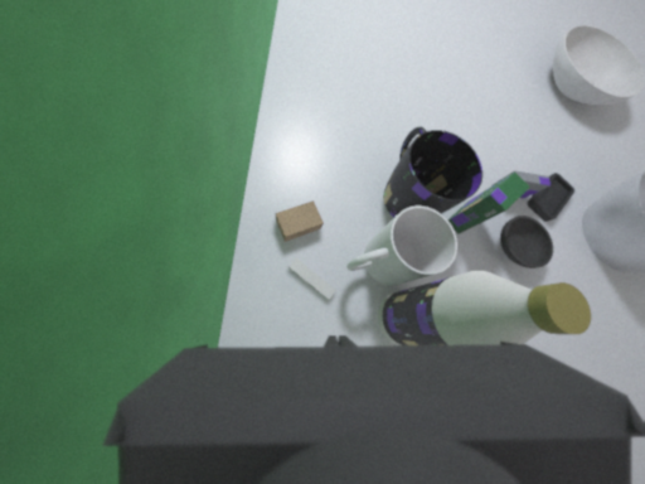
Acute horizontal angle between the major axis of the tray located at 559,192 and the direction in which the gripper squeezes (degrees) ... 44
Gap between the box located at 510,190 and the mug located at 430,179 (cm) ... 1.9
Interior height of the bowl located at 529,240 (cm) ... 2.4
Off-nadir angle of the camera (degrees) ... 20
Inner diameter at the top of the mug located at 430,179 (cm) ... 9.3
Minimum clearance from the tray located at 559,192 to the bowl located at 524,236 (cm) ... 4.0
